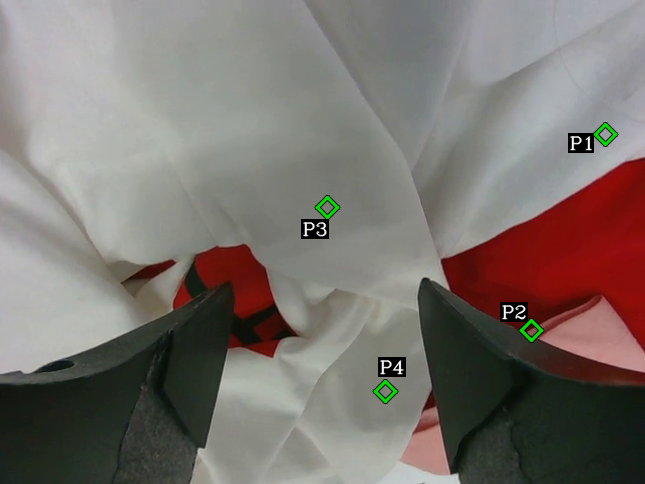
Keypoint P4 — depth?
7.1 in.
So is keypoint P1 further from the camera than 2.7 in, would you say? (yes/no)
Yes.
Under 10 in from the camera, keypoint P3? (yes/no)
Yes.
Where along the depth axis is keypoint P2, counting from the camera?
7.3 in.
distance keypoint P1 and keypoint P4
5.3 in.
